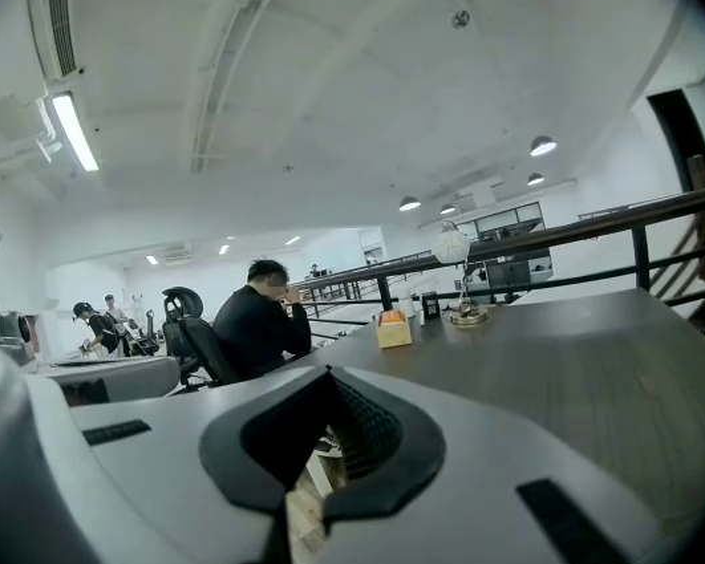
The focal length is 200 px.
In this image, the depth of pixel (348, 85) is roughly 2.17 m.
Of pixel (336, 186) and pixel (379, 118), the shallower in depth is pixel (379, 118).
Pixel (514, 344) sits 0.49 m from the camera.
